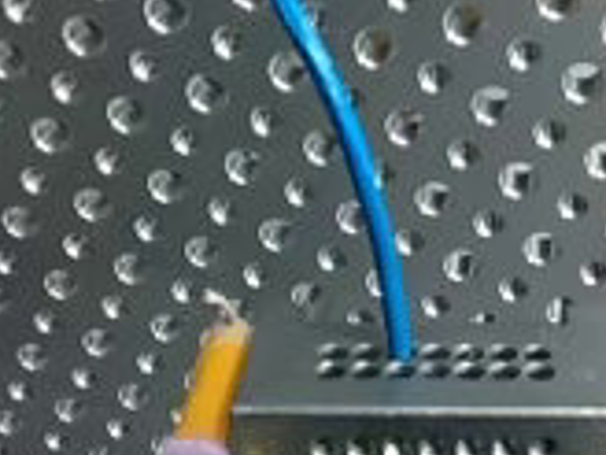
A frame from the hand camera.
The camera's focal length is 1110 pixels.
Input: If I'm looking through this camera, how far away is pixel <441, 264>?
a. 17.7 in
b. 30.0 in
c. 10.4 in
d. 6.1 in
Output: c
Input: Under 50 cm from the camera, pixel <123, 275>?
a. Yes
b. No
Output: a
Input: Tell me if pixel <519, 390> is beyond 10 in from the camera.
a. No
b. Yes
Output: a
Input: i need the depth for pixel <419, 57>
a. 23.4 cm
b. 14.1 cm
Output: a
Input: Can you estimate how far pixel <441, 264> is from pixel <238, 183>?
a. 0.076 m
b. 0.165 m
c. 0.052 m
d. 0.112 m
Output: c
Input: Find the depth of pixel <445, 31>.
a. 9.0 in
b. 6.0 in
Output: a
